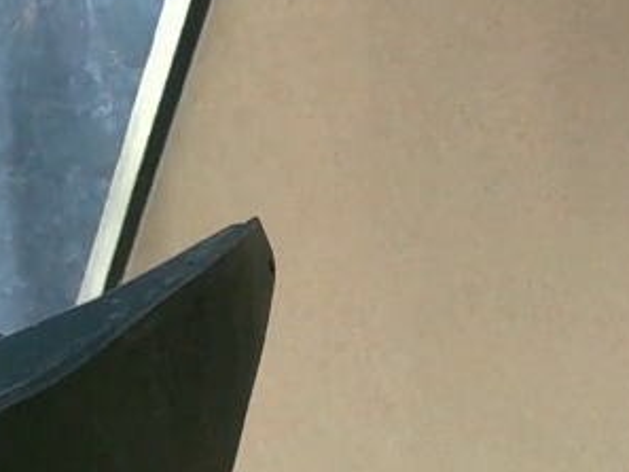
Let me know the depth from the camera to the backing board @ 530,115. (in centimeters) 25.3
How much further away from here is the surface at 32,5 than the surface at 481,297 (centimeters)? 20.3
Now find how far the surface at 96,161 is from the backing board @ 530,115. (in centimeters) 26.1
